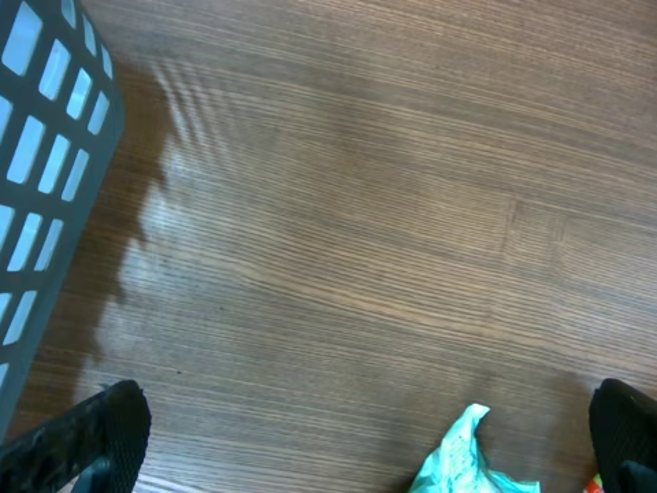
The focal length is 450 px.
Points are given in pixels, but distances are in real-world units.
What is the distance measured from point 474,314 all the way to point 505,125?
0.130 m

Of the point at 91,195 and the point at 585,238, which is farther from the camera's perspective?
the point at 585,238

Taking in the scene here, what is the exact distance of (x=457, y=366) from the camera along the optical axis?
27.7 cm

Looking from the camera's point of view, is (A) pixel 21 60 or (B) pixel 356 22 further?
(B) pixel 356 22

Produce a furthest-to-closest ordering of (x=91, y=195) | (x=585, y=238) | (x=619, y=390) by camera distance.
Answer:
(x=585, y=238) > (x=91, y=195) > (x=619, y=390)

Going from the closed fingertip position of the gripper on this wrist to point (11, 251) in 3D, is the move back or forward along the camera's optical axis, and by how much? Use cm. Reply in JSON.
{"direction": "forward", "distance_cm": 10.3}

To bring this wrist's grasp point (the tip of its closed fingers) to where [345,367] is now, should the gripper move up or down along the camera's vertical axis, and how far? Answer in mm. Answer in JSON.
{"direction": "down", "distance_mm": 41}

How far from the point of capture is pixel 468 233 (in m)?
0.286

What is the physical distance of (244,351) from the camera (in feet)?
0.906

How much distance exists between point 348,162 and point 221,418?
0.176 m

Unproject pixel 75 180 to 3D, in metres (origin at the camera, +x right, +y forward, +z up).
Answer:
(-0.125, 0.234, 0.033)

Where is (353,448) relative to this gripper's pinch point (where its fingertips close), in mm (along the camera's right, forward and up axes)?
(7, 177, -90)

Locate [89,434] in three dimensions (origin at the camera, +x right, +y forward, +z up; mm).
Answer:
(-41, 81, -33)

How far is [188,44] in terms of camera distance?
295 mm

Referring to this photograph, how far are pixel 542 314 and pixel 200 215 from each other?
9.03 inches

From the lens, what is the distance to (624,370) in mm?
278

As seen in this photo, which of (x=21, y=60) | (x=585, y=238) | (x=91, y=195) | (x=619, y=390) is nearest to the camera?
(x=619, y=390)

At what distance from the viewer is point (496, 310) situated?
281mm

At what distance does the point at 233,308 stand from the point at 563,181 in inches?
9.21

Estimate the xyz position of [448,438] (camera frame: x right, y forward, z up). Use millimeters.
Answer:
(68, 246, -109)

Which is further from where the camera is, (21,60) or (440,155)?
(440,155)

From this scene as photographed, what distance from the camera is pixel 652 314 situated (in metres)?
0.282

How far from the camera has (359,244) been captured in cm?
28.4

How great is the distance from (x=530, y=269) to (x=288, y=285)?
159 mm

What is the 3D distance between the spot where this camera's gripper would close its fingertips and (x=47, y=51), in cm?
18.2

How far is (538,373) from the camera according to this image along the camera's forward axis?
277 mm

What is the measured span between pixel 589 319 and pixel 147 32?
34.5 cm
